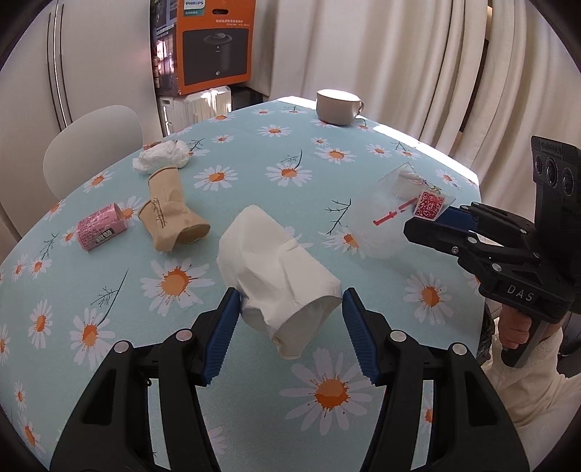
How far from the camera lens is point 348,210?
25.7 centimetres

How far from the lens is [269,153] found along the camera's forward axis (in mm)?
334

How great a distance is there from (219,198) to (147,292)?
0.136 meters

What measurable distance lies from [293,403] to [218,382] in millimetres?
53

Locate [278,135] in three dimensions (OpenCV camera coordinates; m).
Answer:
(-0.020, -0.188, 0.388)

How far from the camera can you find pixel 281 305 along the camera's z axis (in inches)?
3.76

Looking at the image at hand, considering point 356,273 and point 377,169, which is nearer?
point 356,273

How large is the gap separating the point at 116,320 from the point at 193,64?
100.7cm

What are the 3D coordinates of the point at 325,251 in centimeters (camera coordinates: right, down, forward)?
(3.4, 1.4, 21.3)

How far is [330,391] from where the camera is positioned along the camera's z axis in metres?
0.128

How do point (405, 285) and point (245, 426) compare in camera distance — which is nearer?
point (245, 426)

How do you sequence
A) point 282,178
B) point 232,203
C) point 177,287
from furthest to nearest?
point 282,178, point 232,203, point 177,287

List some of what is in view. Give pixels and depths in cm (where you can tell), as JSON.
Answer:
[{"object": "mug", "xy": [337, 107], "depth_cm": 41.2}, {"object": "counter", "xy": [254, 159], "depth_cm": 31.8}, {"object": "chair", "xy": [90, 145]}]

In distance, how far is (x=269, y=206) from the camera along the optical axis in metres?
0.249

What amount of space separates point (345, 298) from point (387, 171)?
0.970 feet

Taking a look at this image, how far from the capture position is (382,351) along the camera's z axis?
7.1 centimetres

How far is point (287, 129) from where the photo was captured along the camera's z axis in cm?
41.2

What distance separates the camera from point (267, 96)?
1.089 m
